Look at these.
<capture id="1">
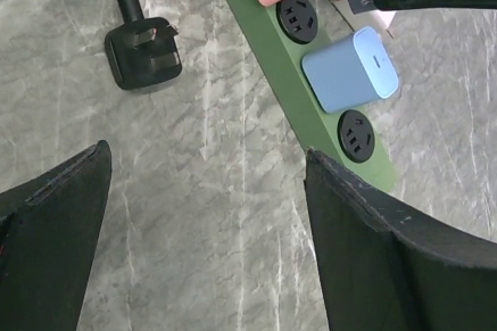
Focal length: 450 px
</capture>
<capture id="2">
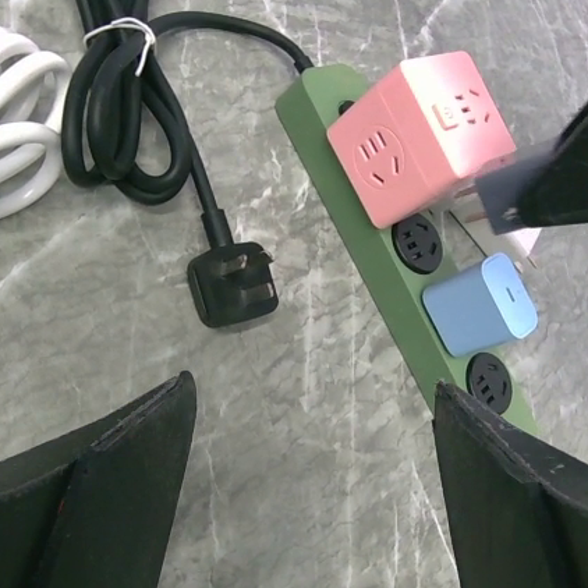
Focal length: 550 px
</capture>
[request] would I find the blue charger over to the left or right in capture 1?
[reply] Right
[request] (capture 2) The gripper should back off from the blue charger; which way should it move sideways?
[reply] Left
